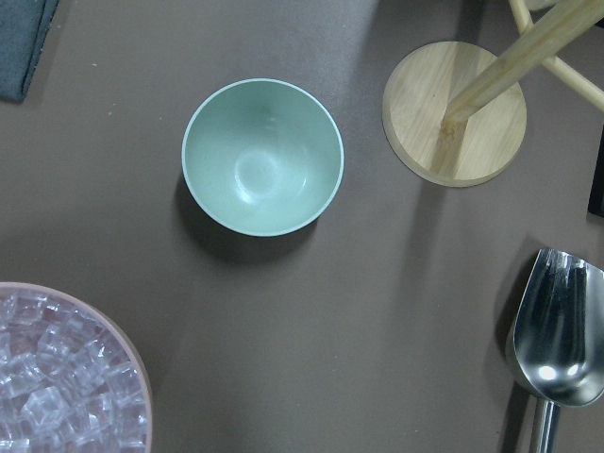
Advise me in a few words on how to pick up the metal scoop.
Grip it by its handle.
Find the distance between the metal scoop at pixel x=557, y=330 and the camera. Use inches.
16.0 inches
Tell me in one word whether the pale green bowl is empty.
Yes
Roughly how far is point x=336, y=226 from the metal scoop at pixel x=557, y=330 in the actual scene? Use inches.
9.0 inches
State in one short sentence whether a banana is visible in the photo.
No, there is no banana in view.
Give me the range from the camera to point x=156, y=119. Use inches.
16.2 inches
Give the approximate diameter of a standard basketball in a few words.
About 24 centimetres
